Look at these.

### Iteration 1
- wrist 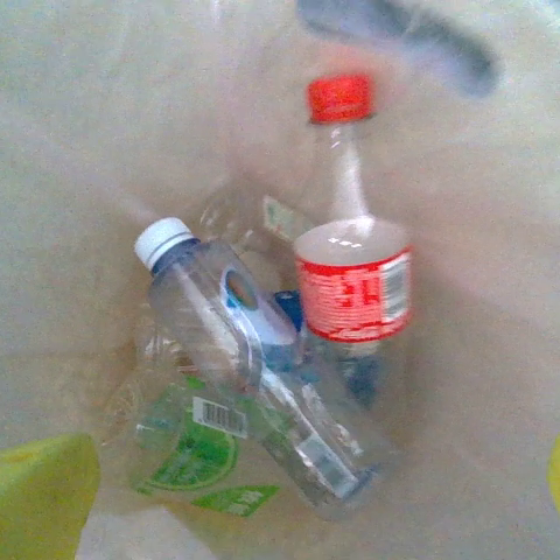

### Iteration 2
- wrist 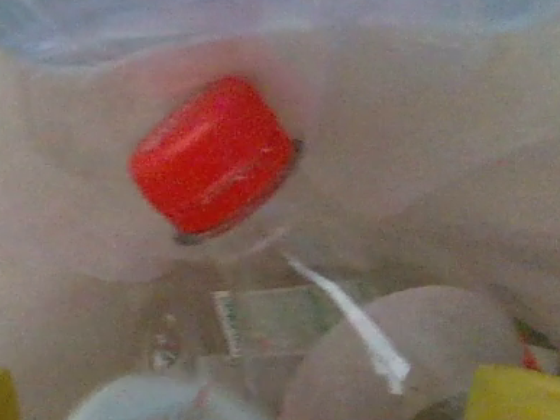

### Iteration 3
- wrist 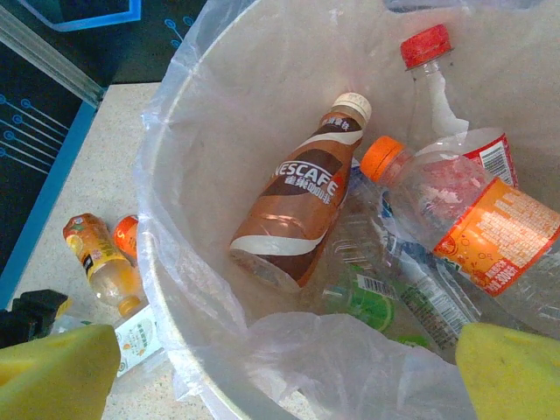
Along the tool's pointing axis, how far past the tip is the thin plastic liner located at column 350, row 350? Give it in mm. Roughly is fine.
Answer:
The thin plastic liner located at column 350, row 350 is 44 millimeters ahead.
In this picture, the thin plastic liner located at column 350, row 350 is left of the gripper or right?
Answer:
Easy: right.
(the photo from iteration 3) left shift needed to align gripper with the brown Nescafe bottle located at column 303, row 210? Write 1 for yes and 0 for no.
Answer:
0
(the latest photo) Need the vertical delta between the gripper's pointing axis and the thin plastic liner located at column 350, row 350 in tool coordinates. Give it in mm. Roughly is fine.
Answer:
It's 53 millimeters down.
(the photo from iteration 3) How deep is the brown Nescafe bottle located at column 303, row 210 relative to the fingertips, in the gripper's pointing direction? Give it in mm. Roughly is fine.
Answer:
132 millimeters ahead.
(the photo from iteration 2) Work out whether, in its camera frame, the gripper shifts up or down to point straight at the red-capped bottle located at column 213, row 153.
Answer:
Up, in the image.
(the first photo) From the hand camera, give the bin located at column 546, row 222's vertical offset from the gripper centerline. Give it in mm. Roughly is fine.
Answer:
Approximately 12 millimeters up.
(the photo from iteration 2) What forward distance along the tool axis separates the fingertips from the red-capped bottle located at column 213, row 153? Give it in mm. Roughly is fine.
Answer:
Around 28 millimeters to go.
